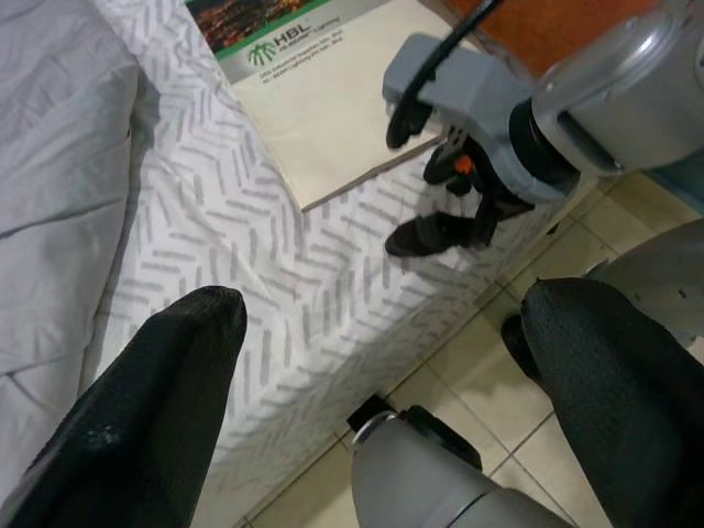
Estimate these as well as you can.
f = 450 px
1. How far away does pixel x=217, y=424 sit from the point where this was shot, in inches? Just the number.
3.6
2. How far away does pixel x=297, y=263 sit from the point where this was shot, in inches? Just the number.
12.9
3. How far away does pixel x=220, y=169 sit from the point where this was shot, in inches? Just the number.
14.0
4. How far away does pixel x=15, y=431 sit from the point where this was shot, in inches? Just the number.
10.9
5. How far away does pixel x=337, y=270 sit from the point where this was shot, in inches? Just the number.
12.9
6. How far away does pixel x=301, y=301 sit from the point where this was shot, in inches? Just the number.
12.7
